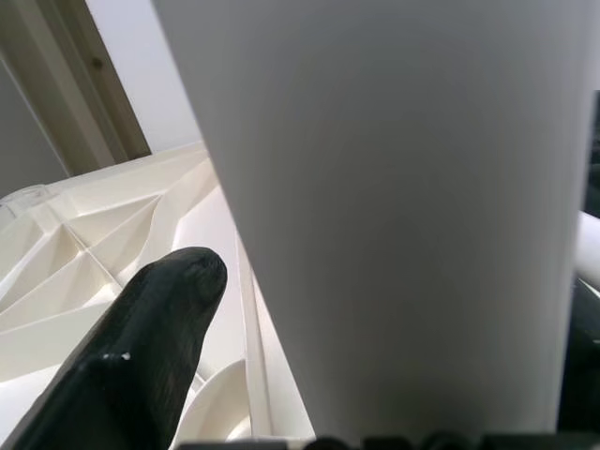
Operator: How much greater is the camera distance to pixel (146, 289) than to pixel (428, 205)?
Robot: Just about 2.2 centimetres.
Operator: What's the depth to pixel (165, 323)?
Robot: 6.8 centimetres from the camera.
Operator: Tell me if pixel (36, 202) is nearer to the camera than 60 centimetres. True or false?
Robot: true
